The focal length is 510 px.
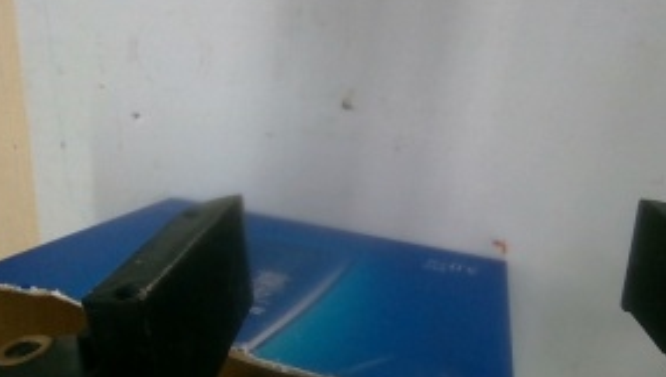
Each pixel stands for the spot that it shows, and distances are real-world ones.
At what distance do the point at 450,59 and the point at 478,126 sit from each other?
0.044 m

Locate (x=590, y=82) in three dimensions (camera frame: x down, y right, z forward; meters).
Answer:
(-0.062, 0.151, 0.284)

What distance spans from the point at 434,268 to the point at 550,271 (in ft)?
0.274

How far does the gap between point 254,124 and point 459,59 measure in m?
0.142

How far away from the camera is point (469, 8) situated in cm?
29.4

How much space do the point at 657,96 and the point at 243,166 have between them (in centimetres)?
26.6

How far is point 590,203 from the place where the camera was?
0.299 meters

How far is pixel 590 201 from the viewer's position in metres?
0.299

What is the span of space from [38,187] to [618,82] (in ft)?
1.383

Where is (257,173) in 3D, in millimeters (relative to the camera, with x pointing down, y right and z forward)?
(-10, -51, 360)

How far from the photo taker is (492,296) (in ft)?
0.883

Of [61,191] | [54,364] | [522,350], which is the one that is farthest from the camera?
[61,191]

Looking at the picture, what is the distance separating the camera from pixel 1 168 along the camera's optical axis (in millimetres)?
441

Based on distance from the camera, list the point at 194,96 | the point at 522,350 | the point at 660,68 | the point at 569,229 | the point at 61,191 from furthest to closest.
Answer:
the point at 61,191
the point at 194,96
the point at 522,350
the point at 569,229
the point at 660,68

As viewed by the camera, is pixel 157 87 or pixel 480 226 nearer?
pixel 480 226

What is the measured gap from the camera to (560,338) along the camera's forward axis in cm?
32.5

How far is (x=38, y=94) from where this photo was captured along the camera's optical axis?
15.64 inches

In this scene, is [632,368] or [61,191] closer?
[632,368]

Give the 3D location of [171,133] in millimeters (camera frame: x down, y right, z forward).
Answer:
(-38, -113, 373)

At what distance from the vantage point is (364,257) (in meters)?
0.309

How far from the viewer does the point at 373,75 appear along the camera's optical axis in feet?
1.051

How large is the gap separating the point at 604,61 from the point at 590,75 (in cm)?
1.0

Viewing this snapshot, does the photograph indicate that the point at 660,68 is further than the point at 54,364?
Yes
